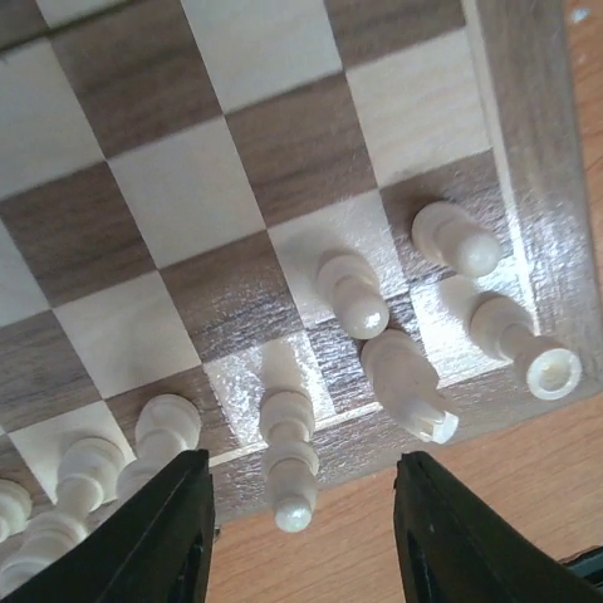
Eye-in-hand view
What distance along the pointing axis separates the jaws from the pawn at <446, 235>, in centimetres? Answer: 4
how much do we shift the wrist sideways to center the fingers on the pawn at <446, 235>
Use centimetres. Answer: right: 3
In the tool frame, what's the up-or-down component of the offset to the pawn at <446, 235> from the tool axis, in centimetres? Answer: up: 4
